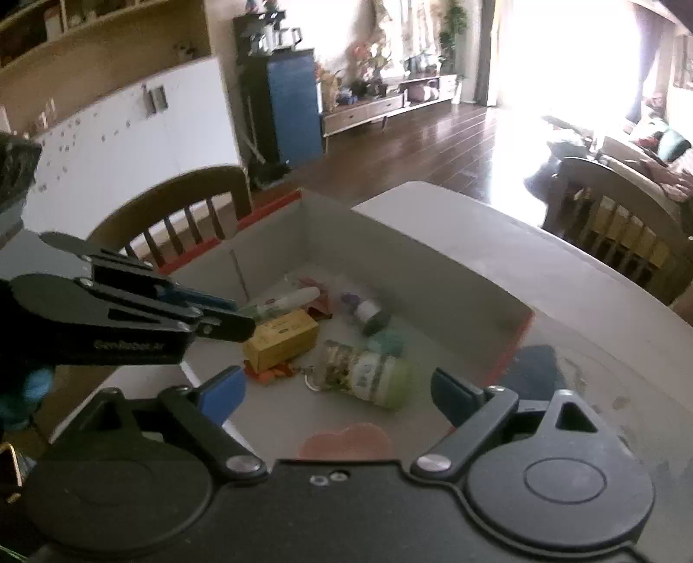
Question: Straight-line distance, the spot at pixel (x=72, y=255) to the spot at pixel (x=611, y=368)?
a) 1.7 feet b) 8.1 feet c) 2.9 feet d) 4.8 feet
Answer: a

Question: Depth to the spot at pixel (x=298, y=108), please.
a) 6.4 feet b) 12.4 feet
Answer: a

Question: Report the depth value at the spot at pixel (x=514, y=91).
a) 16.4 feet b) 7.7 feet c) 11.2 feet
Answer: c

Question: Is it more than 30 feet from the camera to the spot at pixel (x=503, y=85)?
a) No b) Yes
Answer: a

Question: Tell me if the spot at pixel (x=611, y=368) is nearer to the camera than 2 feet.
a) Yes b) No
Answer: a

Question: What's the camera's distance to the spot at pixel (x=147, y=307), in feet?
Answer: 0.4 feet

